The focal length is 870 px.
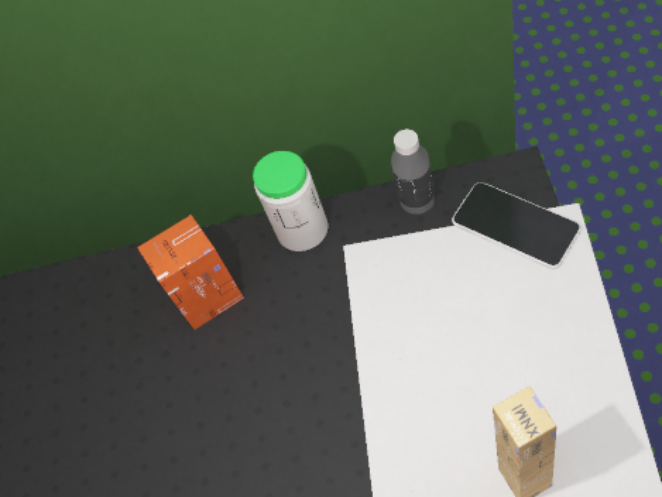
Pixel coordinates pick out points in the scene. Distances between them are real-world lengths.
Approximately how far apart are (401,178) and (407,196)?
39mm

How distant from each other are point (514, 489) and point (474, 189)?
410mm

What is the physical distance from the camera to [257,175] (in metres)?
1.075

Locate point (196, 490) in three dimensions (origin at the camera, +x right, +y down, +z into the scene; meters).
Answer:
(-0.153, 0.278, 1.026)

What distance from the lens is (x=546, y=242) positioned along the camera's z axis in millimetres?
1094

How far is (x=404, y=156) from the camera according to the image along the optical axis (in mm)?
1077

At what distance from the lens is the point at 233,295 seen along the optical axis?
1132 mm

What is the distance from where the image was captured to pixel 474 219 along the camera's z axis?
1132mm

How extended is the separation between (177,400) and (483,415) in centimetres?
37.4

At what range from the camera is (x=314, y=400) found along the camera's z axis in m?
1.055

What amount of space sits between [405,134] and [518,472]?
17.18 inches

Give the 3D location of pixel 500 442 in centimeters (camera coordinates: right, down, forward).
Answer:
(16.9, 19.4, 86.1)

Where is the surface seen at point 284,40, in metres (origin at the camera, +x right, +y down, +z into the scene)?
(-0.061, -0.276, 1.174)

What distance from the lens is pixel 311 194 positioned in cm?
109.2

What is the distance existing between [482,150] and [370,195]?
320mm

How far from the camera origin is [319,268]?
45.29 inches

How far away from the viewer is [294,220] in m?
1.104
